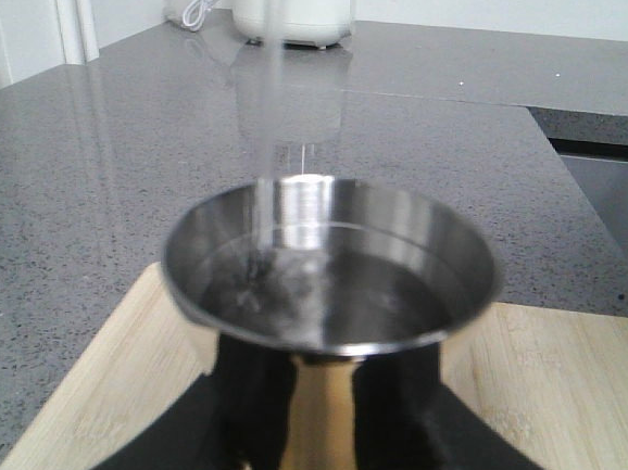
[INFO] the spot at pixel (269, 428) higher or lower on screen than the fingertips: lower
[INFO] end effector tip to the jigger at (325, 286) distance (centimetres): 3
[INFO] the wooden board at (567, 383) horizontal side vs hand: right
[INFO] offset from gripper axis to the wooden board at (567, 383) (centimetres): right by 12; down by 9
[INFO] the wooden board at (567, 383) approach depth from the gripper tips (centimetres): 11
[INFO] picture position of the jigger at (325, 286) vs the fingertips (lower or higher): higher
